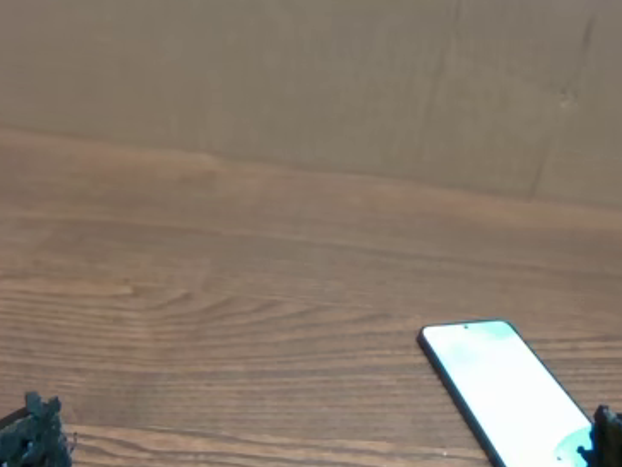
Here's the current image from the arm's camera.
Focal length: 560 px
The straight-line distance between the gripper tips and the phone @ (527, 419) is 10.8 inches.
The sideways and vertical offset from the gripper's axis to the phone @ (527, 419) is 4.6 inches to the right and 6.8 inches down.
